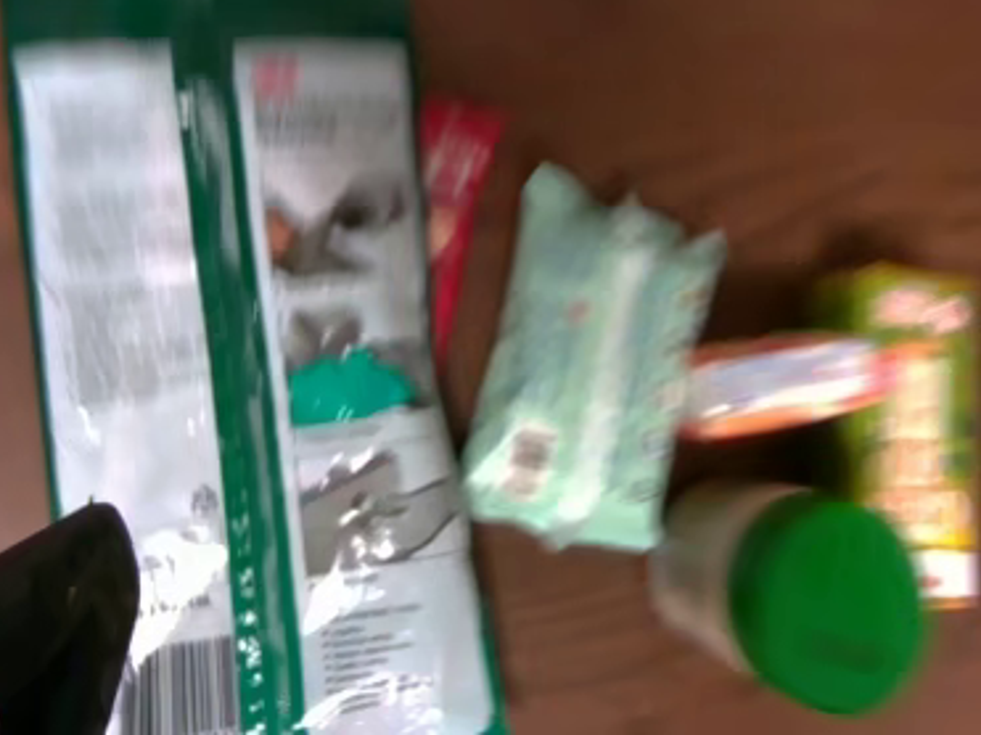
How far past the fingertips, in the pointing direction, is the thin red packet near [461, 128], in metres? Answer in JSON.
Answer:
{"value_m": 0.246}
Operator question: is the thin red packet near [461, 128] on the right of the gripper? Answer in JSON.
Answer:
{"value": false}
